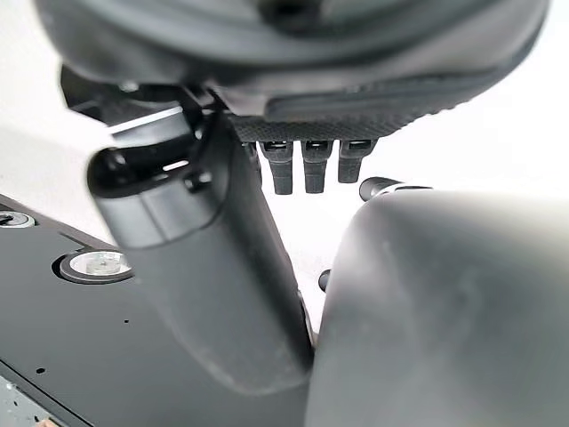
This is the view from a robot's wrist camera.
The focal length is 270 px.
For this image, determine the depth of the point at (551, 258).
around 6.6 centimetres
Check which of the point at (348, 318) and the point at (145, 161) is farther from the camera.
the point at (348, 318)
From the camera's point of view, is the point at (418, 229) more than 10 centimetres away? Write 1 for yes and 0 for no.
0
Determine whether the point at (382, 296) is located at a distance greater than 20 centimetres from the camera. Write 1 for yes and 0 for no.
0
